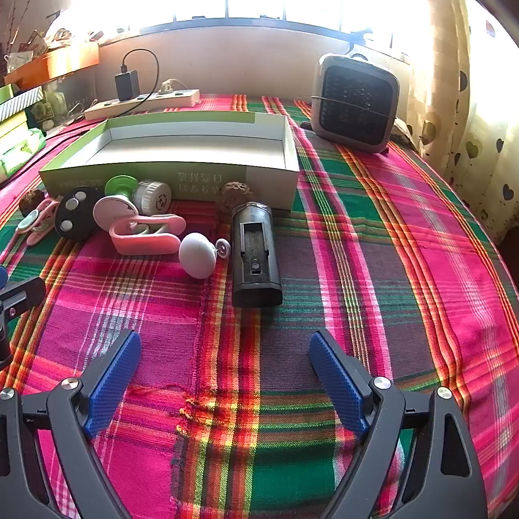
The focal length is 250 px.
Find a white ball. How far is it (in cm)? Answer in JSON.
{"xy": [197, 253], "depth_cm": 13.0}
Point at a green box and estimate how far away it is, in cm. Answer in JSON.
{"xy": [195, 152], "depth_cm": 24.5}
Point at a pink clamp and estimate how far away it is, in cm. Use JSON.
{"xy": [163, 240], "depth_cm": 14.4}
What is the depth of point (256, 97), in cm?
46.7
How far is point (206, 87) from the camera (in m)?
0.502
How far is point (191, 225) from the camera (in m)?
0.172
